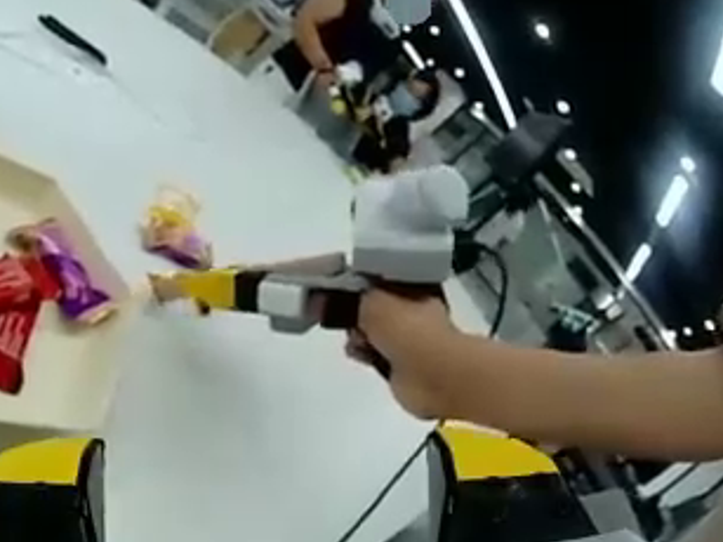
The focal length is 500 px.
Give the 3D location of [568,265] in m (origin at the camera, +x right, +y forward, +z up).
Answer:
(2.360, 5.323, 0.005)

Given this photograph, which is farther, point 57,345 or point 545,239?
point 545,239

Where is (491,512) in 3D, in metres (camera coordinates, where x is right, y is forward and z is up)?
(0.025, 0.082, -0.044)

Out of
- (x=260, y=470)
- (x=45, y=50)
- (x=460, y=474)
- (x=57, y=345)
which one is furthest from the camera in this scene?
(x=45, y=50)

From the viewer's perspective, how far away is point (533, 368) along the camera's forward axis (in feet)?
0.956

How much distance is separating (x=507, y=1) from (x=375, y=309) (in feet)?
16.992

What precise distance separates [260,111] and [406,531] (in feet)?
3.389

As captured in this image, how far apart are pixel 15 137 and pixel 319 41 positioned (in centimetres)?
148.0

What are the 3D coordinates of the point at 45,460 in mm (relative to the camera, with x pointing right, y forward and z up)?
(-64, 86, -43)

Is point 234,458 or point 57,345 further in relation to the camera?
point 234,458

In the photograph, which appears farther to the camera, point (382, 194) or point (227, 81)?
point (227, 81)

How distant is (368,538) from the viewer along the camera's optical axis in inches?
15.79

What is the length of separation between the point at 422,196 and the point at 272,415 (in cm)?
23.0

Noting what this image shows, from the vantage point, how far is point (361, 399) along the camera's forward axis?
579 mm

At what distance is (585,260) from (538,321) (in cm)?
88.2

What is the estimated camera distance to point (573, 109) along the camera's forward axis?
4987 millimetres

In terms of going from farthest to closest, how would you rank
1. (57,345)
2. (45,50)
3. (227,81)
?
(227,81) > (45,50) > (57,345)

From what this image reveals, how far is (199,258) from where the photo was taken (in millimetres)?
449

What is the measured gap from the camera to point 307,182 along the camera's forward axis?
1064mm

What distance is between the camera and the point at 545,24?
429.2 cm

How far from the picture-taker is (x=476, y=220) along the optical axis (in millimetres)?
2224

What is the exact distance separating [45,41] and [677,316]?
20.534 ft

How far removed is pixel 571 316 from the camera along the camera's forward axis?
5.206 metres
